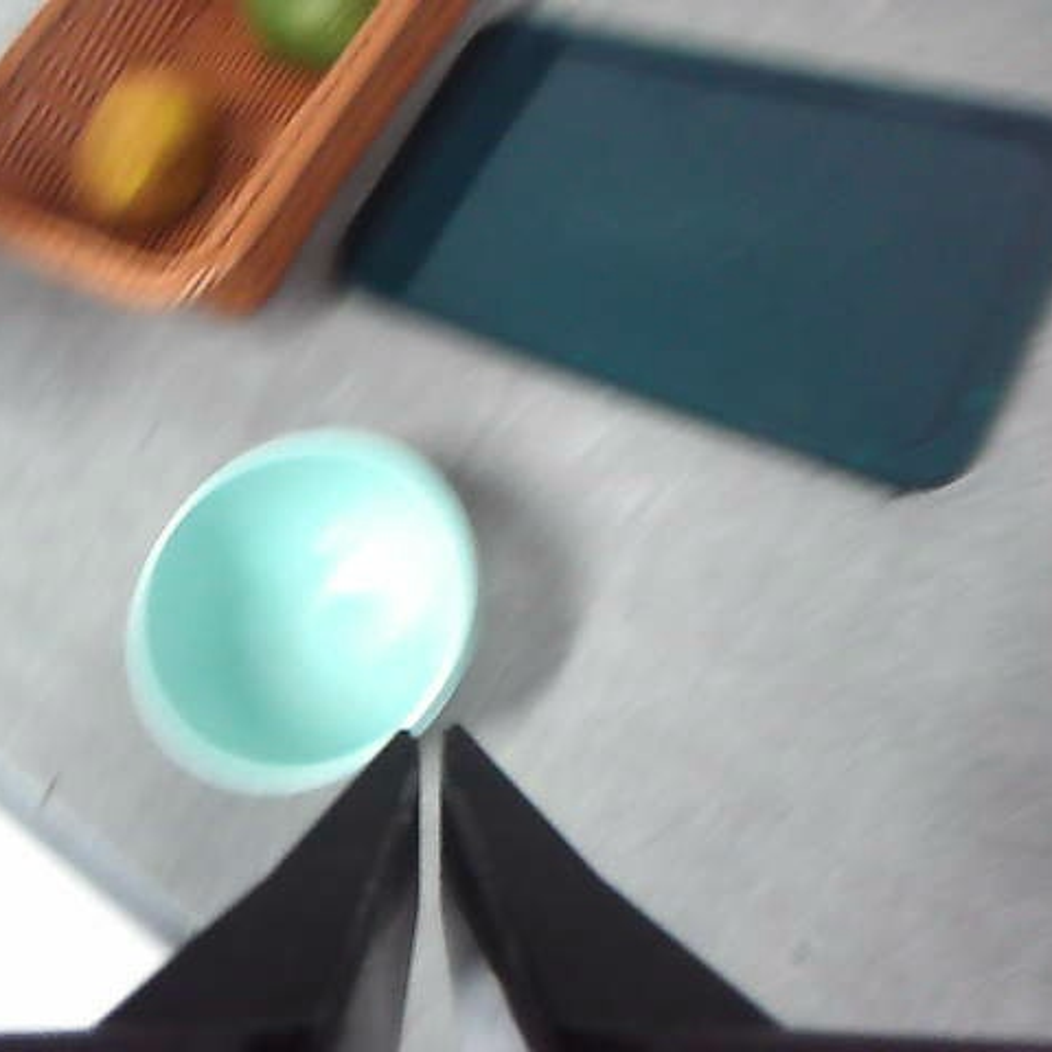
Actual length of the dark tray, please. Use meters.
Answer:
0.271
